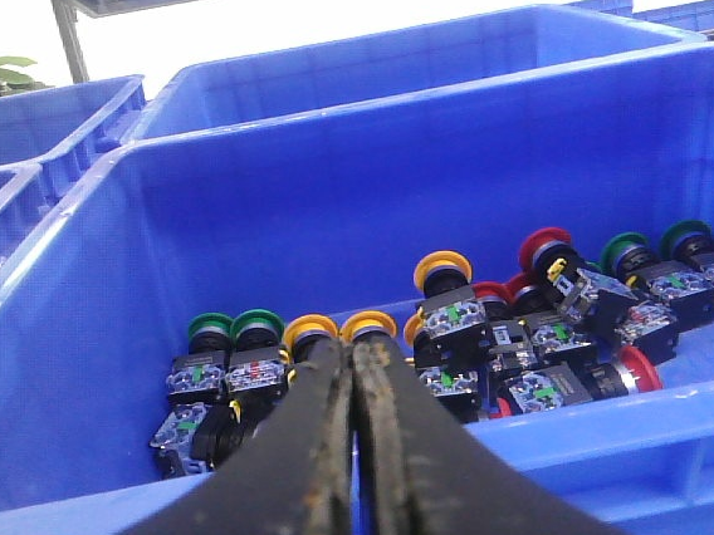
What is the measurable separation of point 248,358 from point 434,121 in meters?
0.200

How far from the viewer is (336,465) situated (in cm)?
8.3

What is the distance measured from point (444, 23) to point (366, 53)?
0.095 metres

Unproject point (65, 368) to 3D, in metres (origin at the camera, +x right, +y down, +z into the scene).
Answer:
(-0.129, 0.045, 0.277)

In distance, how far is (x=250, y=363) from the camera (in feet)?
1.296

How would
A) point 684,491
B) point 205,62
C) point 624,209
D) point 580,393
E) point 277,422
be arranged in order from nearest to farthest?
point 277,422 < point 684,491 < point 580,393 < point 624,209 < point 205,62

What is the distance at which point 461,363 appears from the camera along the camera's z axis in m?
0.365

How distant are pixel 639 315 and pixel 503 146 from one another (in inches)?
5.55

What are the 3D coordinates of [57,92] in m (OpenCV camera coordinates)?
(-0.338, -0.198, 0.688)

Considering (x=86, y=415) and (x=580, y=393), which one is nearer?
(x=86, y=415)

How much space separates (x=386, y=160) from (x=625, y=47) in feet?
0.829

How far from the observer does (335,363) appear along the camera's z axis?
11.3cm

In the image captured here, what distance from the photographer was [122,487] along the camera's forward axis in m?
0.315

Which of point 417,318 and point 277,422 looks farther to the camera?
point 417,318

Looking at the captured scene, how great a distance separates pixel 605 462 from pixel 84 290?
9.98 inches

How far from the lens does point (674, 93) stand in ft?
1.386

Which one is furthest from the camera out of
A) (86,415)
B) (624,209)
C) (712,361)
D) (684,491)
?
(624,209)

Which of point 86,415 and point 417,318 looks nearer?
point 86,415

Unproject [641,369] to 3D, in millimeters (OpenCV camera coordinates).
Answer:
(154, 55, 341)

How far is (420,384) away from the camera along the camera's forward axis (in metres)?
0.102

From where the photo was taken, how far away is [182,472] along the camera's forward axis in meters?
0.349

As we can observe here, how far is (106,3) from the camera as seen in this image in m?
1.866

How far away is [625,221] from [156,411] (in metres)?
0.354
